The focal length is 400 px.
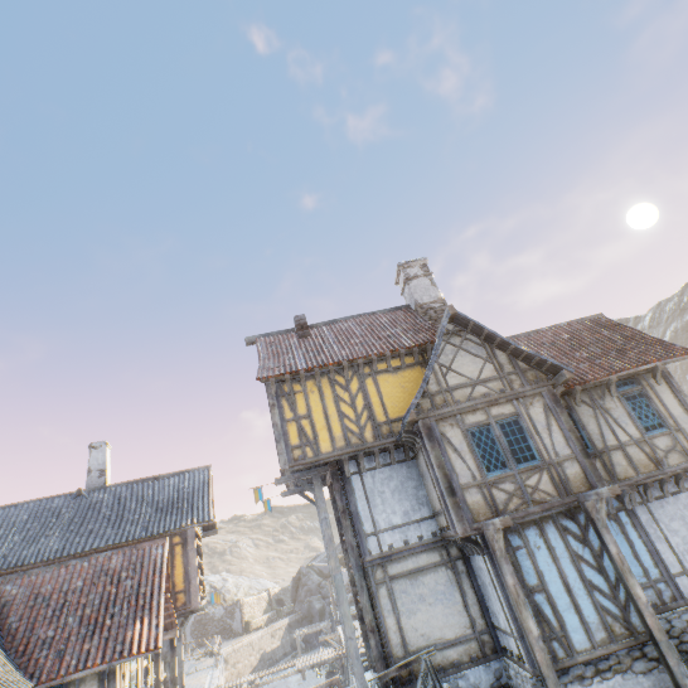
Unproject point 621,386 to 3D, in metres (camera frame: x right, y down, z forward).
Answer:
(8.92, 1.36, 13.40)

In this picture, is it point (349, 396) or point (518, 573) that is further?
point (349, 396)

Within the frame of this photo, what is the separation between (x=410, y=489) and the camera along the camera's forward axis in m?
13.2

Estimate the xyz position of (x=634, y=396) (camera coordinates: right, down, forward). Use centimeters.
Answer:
(920, 166, 1325)

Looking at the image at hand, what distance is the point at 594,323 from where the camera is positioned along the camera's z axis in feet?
53.7

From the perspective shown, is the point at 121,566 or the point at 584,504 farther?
the point at 121,566

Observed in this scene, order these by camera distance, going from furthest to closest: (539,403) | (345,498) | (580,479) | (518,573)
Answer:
(345,498), (539,403), (580,479), (518,573)

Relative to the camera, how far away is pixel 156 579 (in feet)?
44.4

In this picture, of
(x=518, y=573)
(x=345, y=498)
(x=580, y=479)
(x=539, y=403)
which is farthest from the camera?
(x=345, y=498)

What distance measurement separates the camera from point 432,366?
11970 mm

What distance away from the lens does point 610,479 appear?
12150 mm

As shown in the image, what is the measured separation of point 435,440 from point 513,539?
298cm

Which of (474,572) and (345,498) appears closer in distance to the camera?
(474,572)

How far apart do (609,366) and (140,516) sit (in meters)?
19.9

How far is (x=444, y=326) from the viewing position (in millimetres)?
12474

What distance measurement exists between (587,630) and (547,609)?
2.87 ft

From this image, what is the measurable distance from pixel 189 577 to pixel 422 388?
13515 mm

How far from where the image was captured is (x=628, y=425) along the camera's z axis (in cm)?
1284

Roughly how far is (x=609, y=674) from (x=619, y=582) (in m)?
1.87

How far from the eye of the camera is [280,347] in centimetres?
1604

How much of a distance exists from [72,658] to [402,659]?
8958mm

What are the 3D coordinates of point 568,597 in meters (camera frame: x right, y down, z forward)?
(5.31, 6.01, 10.08)

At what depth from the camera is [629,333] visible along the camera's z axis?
15.2 metres
